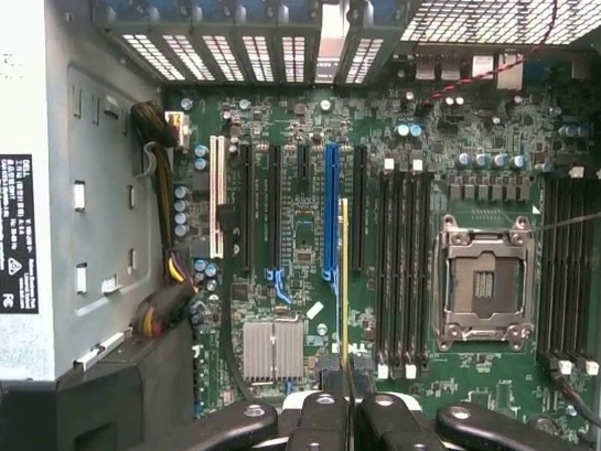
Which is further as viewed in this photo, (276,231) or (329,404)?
(276,231)

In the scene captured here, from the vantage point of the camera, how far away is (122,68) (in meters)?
0.247

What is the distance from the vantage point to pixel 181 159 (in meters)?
0.318

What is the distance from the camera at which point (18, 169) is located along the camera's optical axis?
17.5cm

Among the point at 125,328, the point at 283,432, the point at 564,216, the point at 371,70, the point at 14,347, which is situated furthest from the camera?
the point at 564,216

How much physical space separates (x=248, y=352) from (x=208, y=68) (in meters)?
0.199

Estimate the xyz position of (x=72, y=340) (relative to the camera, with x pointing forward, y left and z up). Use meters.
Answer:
(0.194, 0.102, -0.051)

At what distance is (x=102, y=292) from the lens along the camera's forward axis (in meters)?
0.226

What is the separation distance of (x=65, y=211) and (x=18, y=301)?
0.135ft

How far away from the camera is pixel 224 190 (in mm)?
309

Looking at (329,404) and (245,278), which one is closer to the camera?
(329,404)

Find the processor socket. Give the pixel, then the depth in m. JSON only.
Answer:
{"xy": [484, 286], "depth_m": 0.322}

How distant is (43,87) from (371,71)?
0.184 m

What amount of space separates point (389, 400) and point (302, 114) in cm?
24.0

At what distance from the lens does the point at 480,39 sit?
271 millimetres

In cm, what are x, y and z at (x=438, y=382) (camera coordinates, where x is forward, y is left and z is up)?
(32.7, -10.6, -12.0)

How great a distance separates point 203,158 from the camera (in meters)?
0.315

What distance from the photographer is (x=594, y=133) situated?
1.043 feet

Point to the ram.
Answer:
[343,280]
